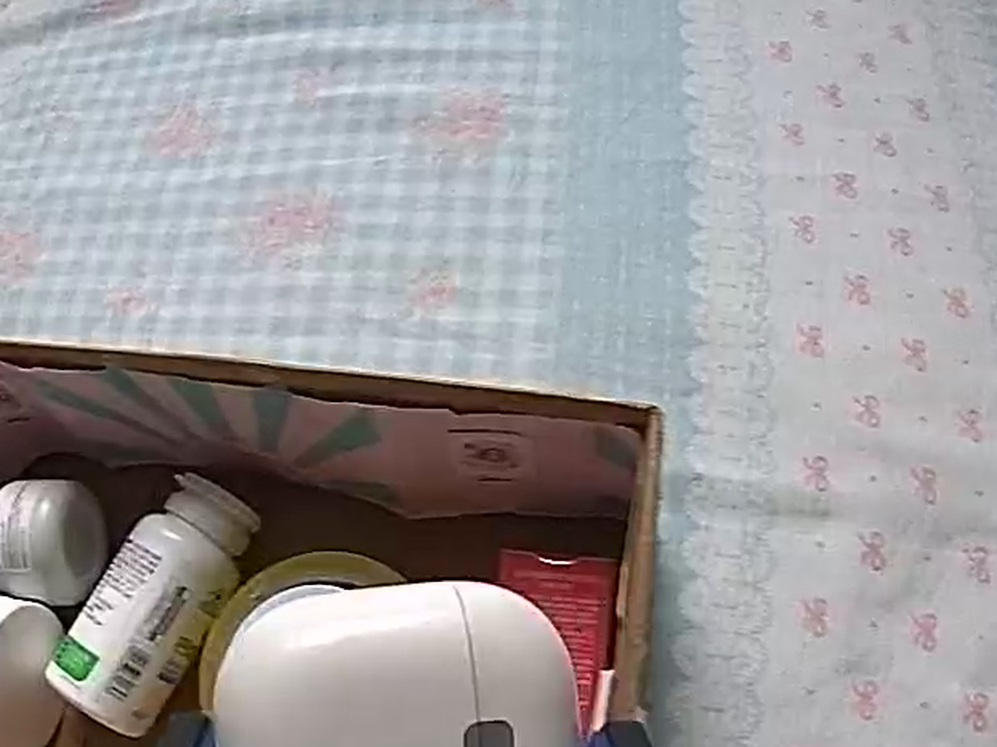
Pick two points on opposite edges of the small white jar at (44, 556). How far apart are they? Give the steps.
Real span ≈ 5.2 cm
Edges: (44, 478), (44, 601)
Span in pixels = 601 - 478 = 123 px
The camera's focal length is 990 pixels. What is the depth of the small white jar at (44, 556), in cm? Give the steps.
Depth = focal length · real span / span in pixels = 990 · 5.2 / 123 = 41.9 cm
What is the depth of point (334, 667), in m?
0.11
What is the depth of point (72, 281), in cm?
50.4
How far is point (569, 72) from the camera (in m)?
0.48
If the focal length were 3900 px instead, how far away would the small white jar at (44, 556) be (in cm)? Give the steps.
Depth = focal length · real span / span in pixels = 3900 · 5.2 / 123 = 164.9 cm
